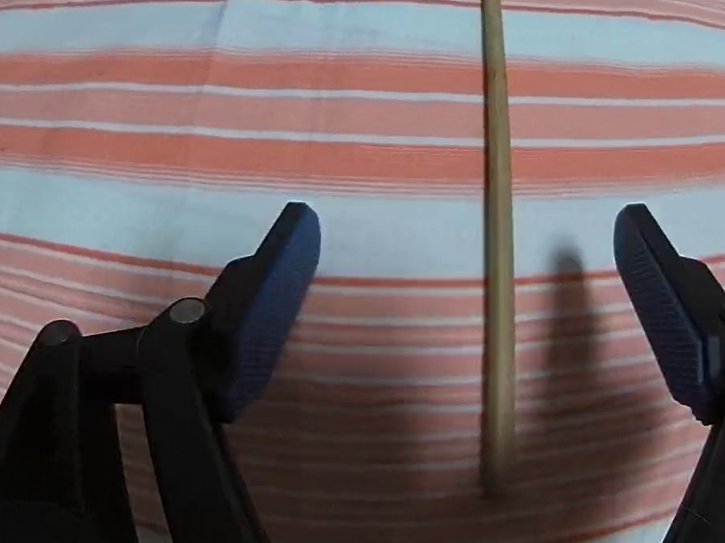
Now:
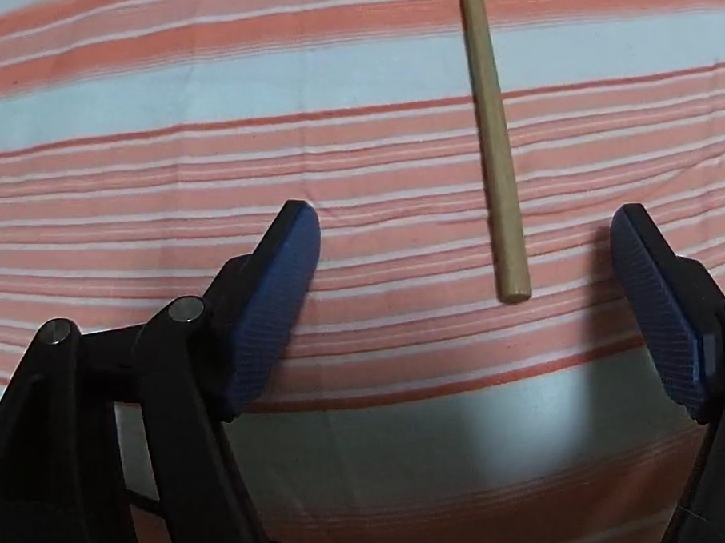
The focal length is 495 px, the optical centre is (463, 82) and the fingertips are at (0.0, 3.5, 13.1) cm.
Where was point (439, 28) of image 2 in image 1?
[457, 189]
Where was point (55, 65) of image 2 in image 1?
[41, 143]
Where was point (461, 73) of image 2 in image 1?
[473, 249]
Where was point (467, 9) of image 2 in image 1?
[491, 166]
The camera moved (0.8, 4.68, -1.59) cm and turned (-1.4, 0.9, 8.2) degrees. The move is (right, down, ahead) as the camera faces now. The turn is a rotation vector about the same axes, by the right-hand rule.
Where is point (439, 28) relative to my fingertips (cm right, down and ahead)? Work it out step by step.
In image 1: (457, 189)
Lens distortion: small
With the camera's turn undone = (457, 189) rotated by (1.4, -0.9, -8.2) degrees = (464, 177)
Disparity in y = 177 - 28 = 149 px
Pixels from centre = 177 - 82 = 95 px
Depth = (focal length * move down - pixels from centre * move ahead) / disparity = (495 * 4.68 - 95 * (-1.59)) / 149 = (2316.6 - (-151.05)) / 149 = 2467.65 / 149 = 16.6 cm
Right of the camera = (x - centre x) * depth / focal length = (439 - 463) * 16.6 / 495 = -0.8 cm
Down from the camera = (y - centre y) * depth / focal length = (28 - 82) * 16.6 / 495 = -1.8 cm
From the fingertips = (right, down, depth) - fingertips = (-0.8, -1.8, 16.6) - (0.0, 3.5, 13.1) = (-0.8, -5.3, 3.5) cm
Between the fingers? no
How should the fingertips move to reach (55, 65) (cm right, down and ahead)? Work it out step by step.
In image 1: (41, 143)
Lens distortion: too large to triangulate
Estimated depth ~ 14.2 cm
Right of the camera ~ -15.7 cm
Down from the camera ~ -0.6 cm
From the fingertips = (right, down, depth) - fingertips = (-15.7, -0.6, 14.2) - (0.0, 3.5, 13.1) = (-15.7, -4.1, 1.1) cm
Between the fingers? no
